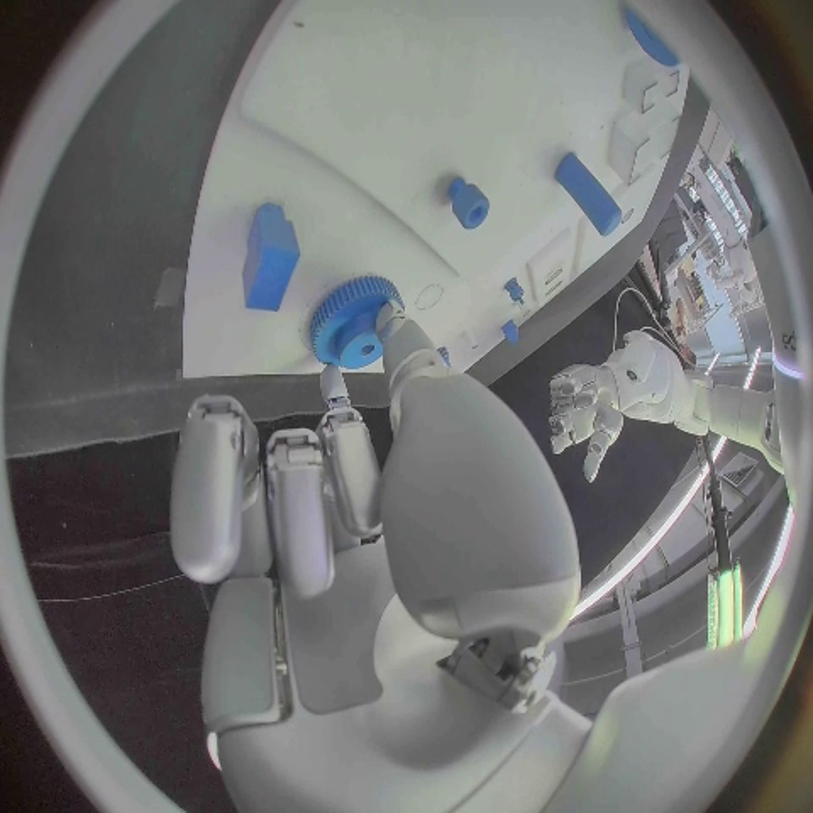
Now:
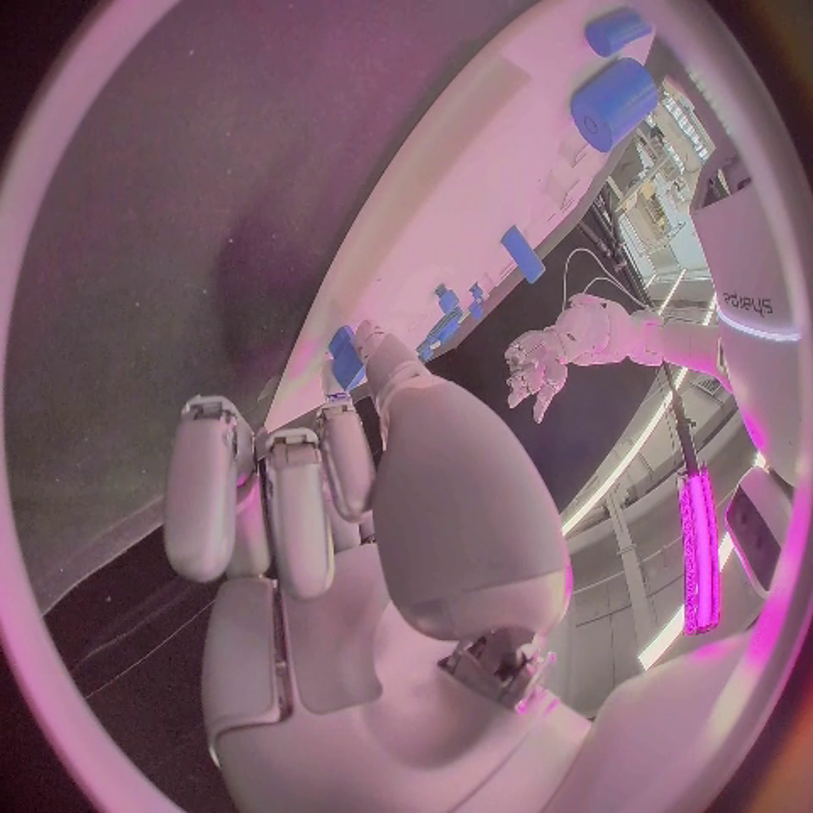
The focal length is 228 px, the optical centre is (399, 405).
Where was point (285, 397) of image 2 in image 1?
[200, 318]
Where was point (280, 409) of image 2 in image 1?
[199, 341]
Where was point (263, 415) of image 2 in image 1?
[179, 345]
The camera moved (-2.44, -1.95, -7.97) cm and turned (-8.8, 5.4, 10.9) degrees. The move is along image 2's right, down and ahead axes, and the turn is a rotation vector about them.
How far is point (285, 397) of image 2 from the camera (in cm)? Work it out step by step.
Same point in image 1: (200, 318)
Lens distortion: too large to triangulate
Depth ≈ 14.3 cm
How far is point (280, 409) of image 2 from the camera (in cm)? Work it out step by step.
Same point in image 1: (199, 341)
Lens distortion: too large to triangulate
Depth ≈ 15.2 cm
